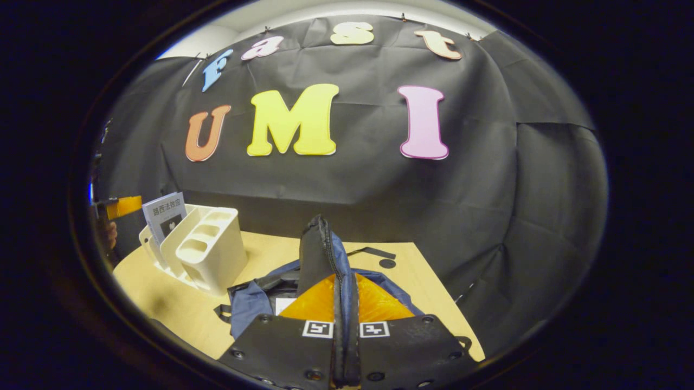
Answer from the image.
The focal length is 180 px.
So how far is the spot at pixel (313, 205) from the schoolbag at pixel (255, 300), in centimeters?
Approx. 39.6 centimeters.

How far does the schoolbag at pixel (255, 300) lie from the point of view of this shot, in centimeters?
Approx. 32.5 centimeters.

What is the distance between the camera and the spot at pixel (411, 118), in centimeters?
Approx. 45.9 centimeters.

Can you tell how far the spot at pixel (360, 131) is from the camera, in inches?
Approx. 20.4 inches.

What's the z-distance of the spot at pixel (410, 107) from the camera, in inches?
Approx. 17.7 inches.

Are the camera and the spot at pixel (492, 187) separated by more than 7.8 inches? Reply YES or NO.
YES.

